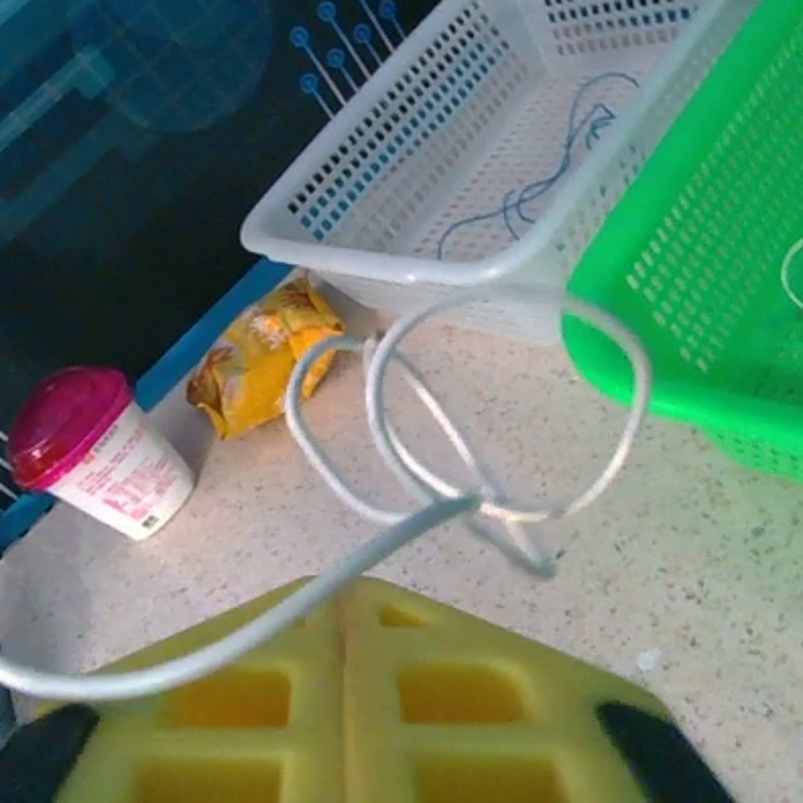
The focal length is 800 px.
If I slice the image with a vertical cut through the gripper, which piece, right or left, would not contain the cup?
Right.
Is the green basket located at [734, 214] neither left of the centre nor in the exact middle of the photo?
Yes.
